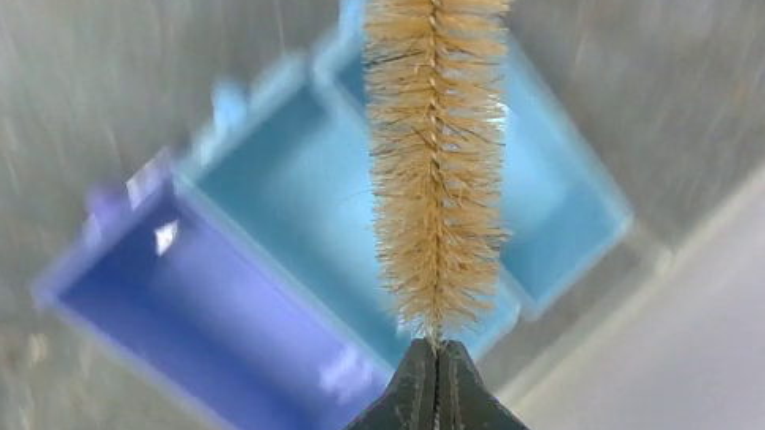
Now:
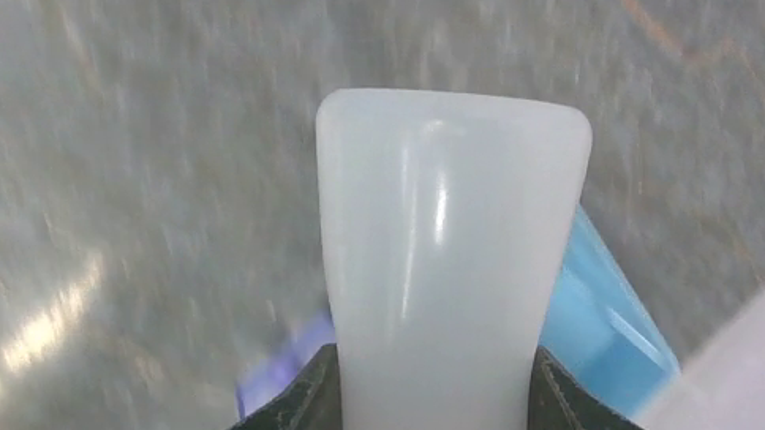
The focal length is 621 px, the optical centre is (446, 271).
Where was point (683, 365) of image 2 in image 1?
[669, 237]
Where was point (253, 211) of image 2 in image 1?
[68, 10]
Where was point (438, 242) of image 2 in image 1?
out of view
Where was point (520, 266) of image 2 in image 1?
moved
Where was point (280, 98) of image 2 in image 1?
out of view
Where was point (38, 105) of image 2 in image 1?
out of view
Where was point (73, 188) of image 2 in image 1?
out of view
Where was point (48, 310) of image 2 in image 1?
out of view
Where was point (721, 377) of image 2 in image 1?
[720, 253]
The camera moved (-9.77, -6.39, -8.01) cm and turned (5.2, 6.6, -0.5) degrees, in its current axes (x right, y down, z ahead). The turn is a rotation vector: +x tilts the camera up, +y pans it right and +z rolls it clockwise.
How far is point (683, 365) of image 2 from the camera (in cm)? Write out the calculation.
Match in image 1: (669, 237)
Lens distortion: small
Corrected for the turn = (669, 237) rotated by (-5.2, -6.6, 0.5) degrees = (591, 295)
Shift in x = 591 - 683 = -92 px
Pixels from centre = 591 - 446 = 145 px
Depth = (focal length · move right - pixels from centre · move ahead) / shift = (621 · (-9.77) - 145 · (-8.01)) / (-92) = (-6067.17 - (-1161.45)) / (-92) = -4905.72 / (-92) = 53.3 cm
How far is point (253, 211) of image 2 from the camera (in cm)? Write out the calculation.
Match in image 1: (68, 10)
Lens distortion: small
Corrected for the turn = (68, 10) rotated by (-5.2, -6.6, 0.5) degrees = (-20, 52)
Shift in x = -20 - 253 = -273 px
Pixels from centre = -20 - 446 = -466 px
Depth = (focal length · move right - pixels from centre · move ahead) / shift = (621 · (-9.77) - (-466) · (-8.01)) / (-273) = (-6067.17 - 3732.66) / (-273) = -9799.83 / (-273) = 35.9 cm
